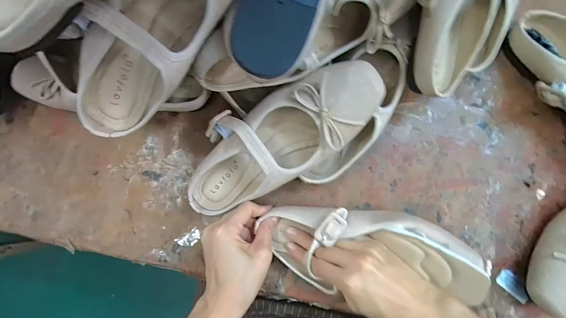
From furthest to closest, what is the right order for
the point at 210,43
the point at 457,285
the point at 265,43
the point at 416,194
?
1. the point at 416,194
2. the point at 457,285
3. the point at 210,43
4. the point at 265,43

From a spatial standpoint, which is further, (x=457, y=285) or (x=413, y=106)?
(x=413, y=106)

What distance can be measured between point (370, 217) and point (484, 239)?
0.146 metres

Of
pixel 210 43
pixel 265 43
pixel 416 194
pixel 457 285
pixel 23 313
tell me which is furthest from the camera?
pixel 23 313

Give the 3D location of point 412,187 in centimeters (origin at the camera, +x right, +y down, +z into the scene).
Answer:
(16.0, 3.5, 35.0)

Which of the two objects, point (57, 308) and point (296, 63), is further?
point (57, 308)

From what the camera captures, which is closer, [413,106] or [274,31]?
[274,31]

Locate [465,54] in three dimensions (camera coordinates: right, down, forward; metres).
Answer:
(0.201, -0.114, 0.312)

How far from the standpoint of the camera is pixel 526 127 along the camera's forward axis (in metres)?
0.350

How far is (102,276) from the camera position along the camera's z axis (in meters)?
1.221

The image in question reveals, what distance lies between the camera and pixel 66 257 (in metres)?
1.141

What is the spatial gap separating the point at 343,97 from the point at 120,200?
0.296 m

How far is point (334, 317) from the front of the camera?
1.209 feet

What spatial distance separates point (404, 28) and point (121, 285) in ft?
4.722

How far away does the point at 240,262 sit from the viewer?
28.4cm

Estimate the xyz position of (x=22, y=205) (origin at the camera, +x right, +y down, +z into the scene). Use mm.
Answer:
(-332, 59, 362)

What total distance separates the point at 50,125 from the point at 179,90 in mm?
180

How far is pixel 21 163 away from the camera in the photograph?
14.51 inches

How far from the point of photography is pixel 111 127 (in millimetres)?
263

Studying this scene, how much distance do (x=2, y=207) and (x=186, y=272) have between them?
0.253m

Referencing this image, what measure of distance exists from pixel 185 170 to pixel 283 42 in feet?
0.725

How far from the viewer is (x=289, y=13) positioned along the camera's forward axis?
0.202 meters

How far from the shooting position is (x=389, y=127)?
0.359 metres
